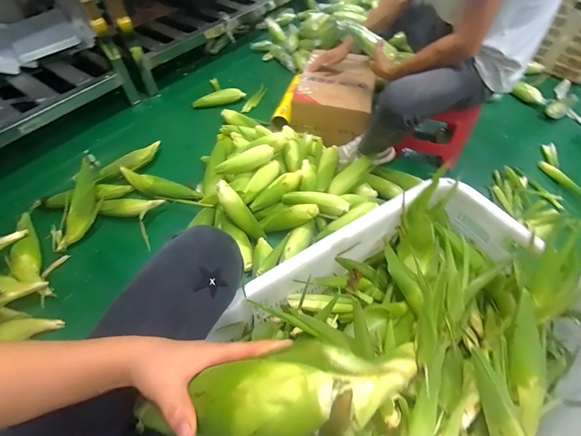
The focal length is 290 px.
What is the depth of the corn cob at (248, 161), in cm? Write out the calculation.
Edges: (217, 173), (273, 148)
Real size ≈ 21.2 cm
Apparent size = √((273 - 217)² + (173 - 148)²) = 61 px
Depth = focal length · real size / apparent size = 290 · 21.2 / 61 = 100.8 cm
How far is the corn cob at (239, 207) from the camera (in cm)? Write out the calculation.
Edges: (217, 183), (258, 238)
Real size ≈ 22.3 cm
Apparent size = √((258 - 217)² + (238 - 183)²) = 69 px
Depth = focal length · real size / apparent size = 290 · 22.3 / 69 = 93.7 cm
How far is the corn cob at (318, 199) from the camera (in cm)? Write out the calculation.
Edges: (284, 194), (347, 211)
Real size ≈ 22.0 cm
Apparent size = √((347 - 284)² + (211 - 194)²) = 65 px
Depth = focal length · real size / apparent size = 290 · 22.0 / 65 = 98.2 cm
